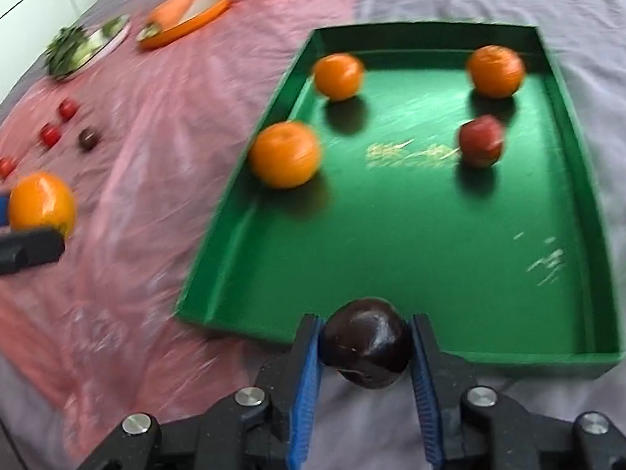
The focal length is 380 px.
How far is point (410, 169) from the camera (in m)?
0.248
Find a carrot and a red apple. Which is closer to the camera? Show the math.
Carrot: pixel (171, 10), depth ~ 48.5 cm
Red apple: pixel (483, 136), depth ~ 22.0 cm
Depths: 22.0 < 48.5
Closer to the camera: red apple
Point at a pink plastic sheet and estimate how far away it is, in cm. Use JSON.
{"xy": [89, 325], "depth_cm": 20.3}
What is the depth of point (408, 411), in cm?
16.1
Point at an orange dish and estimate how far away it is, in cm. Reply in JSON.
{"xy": [212, 5], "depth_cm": 48.8}
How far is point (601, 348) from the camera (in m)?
0.150
